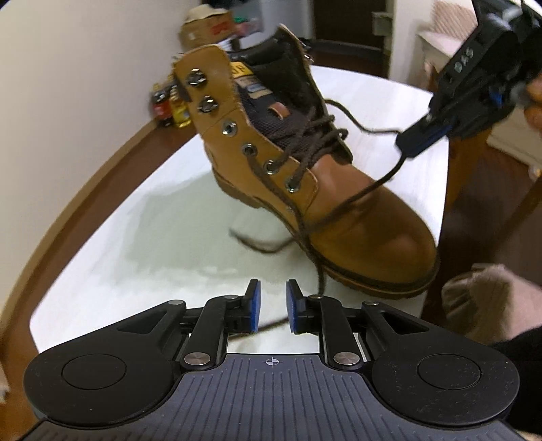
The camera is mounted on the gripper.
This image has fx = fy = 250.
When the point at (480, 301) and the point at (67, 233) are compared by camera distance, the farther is the point at (67, 233).
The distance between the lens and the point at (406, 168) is 0.301 m.
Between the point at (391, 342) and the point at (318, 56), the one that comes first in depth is the point at (391, 342).
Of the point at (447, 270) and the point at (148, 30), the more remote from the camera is the point at (148, 30).
